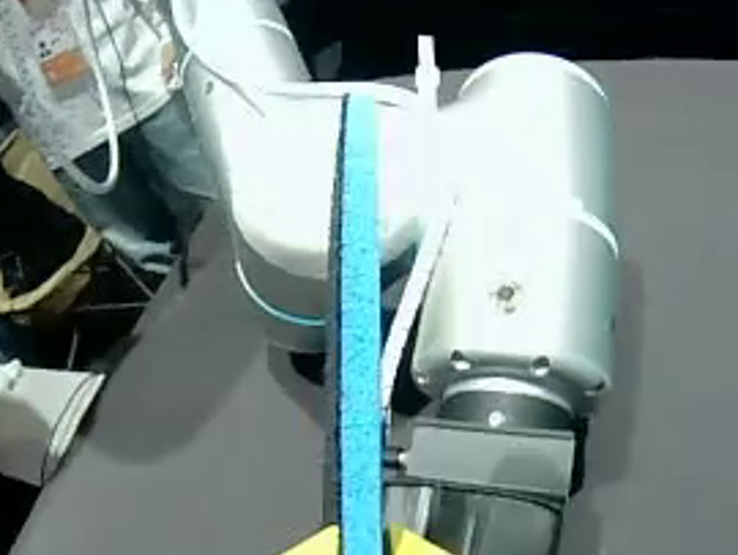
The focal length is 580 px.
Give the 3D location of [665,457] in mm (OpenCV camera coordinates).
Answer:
(181, 106, 306)

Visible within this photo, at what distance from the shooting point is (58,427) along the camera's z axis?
78.3 cm

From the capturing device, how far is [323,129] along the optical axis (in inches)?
12.21

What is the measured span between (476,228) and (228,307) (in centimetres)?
31.7

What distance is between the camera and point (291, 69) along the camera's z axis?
0.411 m

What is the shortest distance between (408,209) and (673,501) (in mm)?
226

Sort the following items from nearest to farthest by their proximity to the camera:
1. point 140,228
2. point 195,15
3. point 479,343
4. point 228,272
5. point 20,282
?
point 479,343 → point 195,15 → point 228,272 → point 140,228 → point 20,282

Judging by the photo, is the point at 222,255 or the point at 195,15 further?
the point at 222,255

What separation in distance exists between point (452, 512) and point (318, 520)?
19.0 centimetres

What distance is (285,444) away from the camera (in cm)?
39.1

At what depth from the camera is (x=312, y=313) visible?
1.079 ft

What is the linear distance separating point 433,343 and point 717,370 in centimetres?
22.7

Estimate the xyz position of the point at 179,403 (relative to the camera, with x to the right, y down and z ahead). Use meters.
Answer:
(-0.155, 0.101, 0.446)

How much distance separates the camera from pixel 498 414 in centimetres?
22.9

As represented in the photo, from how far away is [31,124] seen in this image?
1.104 meters

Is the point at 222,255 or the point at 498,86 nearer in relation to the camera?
the point at 498,86

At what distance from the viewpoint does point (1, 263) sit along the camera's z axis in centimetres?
176.0

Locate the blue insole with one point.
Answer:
[356, 351]
